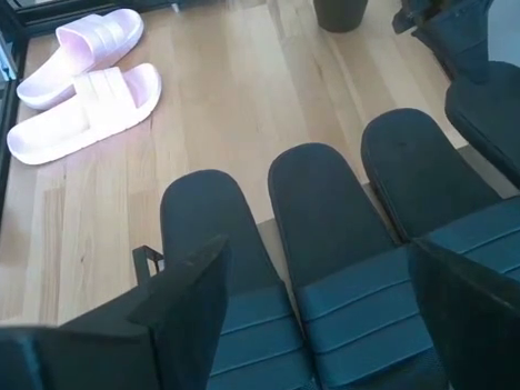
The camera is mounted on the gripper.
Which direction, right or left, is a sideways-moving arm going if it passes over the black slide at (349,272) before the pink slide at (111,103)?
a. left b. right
a
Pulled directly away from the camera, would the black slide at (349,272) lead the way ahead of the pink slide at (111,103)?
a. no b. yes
a
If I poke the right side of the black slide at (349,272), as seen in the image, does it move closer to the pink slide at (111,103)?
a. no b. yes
b
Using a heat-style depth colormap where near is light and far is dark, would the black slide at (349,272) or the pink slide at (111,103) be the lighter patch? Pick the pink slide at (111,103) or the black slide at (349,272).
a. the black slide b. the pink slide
a
